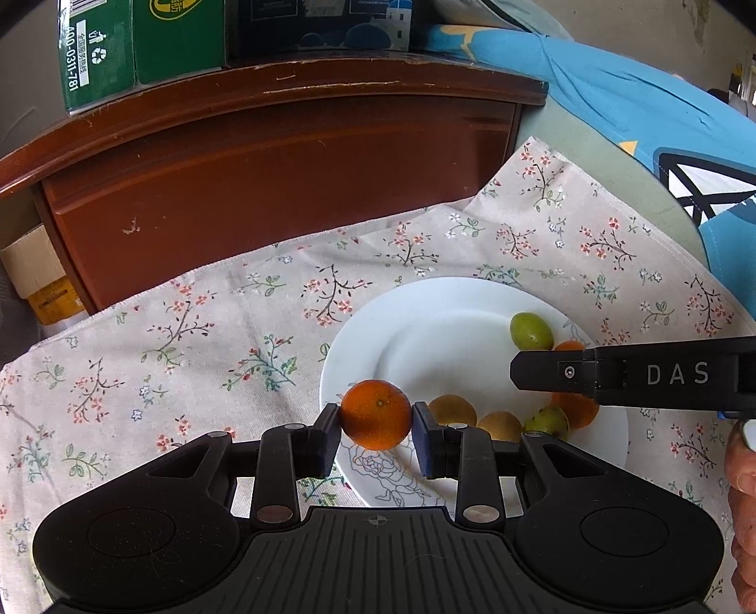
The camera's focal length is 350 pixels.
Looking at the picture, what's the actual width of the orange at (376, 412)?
Edge to edge, the orange at (376, 412) spans 0.031m.
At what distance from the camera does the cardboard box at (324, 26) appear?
The range from the camera to the cardboard box at (324, 26) is 0.338m.
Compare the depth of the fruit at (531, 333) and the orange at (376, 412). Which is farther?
Given the fruit at (531, 333) and the orange at (376, 412), the farther one from the lens is the fruit.
